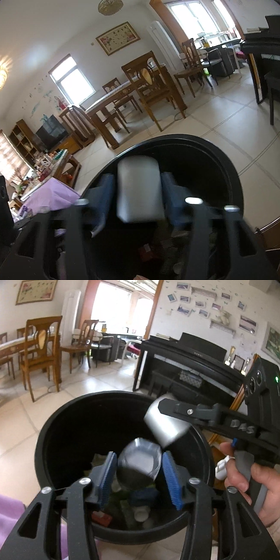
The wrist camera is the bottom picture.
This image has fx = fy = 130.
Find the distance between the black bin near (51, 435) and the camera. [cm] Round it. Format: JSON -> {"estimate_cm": 16}
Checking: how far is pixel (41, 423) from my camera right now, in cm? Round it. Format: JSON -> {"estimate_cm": 101}
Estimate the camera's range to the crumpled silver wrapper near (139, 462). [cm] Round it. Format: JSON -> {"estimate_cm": 11}
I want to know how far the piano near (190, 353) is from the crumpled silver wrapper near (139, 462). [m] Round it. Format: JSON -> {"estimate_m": 1.42}
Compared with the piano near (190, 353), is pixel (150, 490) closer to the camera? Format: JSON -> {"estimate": true}
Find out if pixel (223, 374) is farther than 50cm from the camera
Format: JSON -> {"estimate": true}
